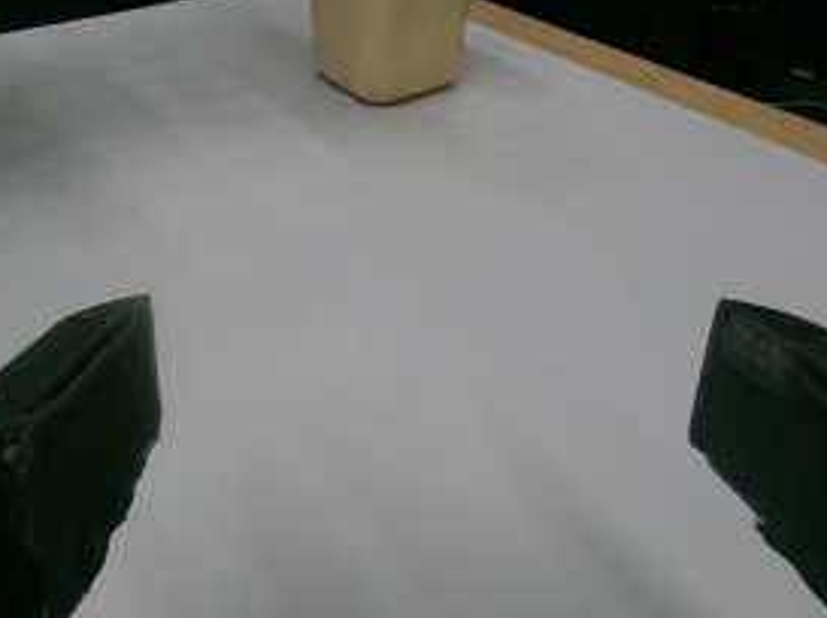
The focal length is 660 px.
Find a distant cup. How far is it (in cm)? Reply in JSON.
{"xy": [389, 16], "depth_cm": 38.4}
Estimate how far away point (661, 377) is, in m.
0.252
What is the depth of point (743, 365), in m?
0.083
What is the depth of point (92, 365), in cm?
7.4
